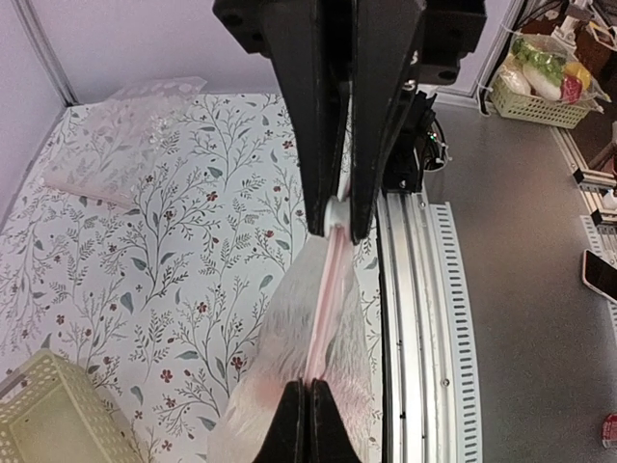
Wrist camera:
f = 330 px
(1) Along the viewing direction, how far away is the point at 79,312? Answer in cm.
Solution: 40.0 cm
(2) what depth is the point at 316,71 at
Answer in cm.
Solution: 9.0 cm
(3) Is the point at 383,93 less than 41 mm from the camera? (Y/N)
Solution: N
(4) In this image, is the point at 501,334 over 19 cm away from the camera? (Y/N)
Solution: Y
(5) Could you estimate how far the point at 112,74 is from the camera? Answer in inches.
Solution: 25.0 in
